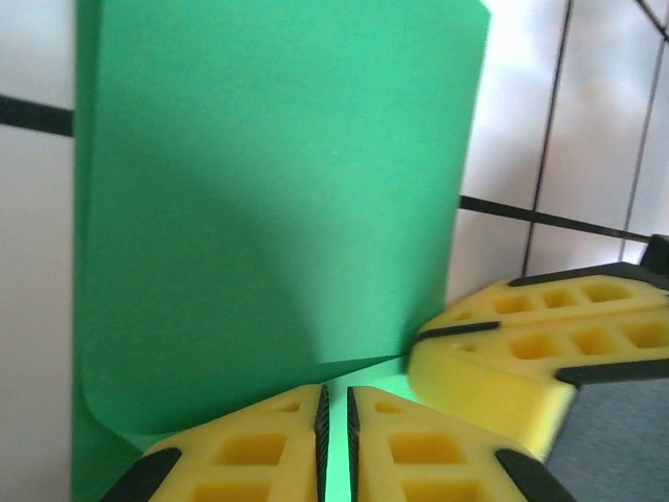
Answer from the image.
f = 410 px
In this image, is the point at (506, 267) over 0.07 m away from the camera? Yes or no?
yes
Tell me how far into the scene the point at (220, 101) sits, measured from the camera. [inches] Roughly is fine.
approx. 3 in
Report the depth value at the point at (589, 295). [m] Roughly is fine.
approx. 0.12 m
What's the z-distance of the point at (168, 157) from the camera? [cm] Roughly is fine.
approx. 7 cm
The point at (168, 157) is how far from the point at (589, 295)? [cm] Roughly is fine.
approx. 11 cm
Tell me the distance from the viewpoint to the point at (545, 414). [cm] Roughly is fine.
approx. 8 cm
